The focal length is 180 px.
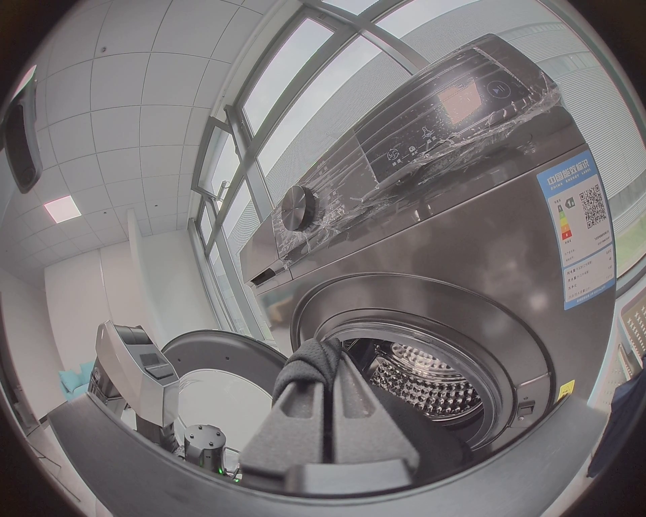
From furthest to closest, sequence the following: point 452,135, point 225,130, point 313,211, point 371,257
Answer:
point 225,130, point 313,211, point 371,257, point 452,135

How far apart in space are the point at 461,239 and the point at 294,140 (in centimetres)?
145.2

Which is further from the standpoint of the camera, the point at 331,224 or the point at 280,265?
the point at 280,265

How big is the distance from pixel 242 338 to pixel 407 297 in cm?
33.6

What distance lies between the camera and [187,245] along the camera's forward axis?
339.6cm

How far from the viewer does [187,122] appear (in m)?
1.399

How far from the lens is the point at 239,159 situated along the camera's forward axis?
4.931 feet

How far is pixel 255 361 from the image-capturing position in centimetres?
31.3

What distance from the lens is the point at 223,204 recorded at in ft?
7.212

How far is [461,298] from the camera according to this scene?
5.02 inches

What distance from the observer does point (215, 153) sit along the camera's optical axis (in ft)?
6.430

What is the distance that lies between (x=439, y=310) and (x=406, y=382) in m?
0.492

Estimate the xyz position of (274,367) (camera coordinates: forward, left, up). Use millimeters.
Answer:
(316, 101, -227)

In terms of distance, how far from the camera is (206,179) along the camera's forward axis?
232.9cm

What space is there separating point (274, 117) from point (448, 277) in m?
1.714

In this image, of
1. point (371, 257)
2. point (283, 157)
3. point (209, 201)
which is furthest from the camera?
point (209, 201)

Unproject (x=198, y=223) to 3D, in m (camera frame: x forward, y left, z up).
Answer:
(3.426, 2.845, 0.779)

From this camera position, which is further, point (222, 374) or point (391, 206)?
point (222, 374)

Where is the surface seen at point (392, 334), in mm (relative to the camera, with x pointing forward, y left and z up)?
(185, -80, -89)

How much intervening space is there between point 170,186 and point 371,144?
3.475 m

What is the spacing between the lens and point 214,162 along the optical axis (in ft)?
6.913

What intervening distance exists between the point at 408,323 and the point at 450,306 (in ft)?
0.171

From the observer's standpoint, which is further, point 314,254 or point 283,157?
point 283,157
